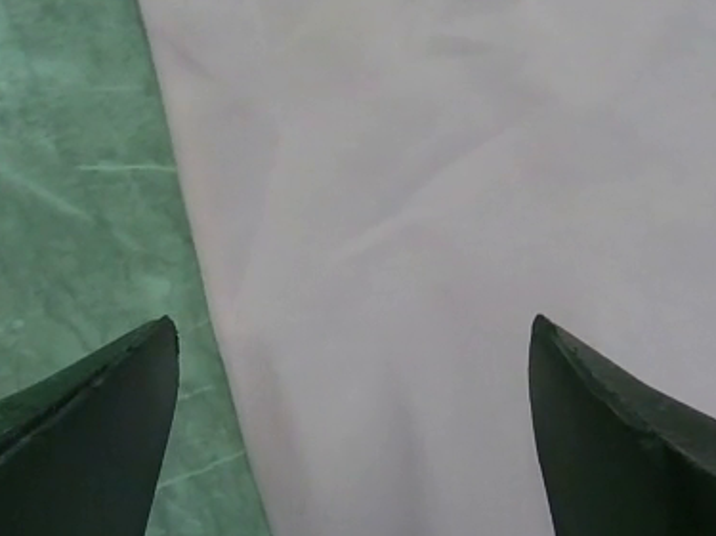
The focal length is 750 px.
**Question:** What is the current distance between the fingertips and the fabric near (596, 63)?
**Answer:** Right now, the fabric near (596, 63) is 14.5cm from the gripper tips.

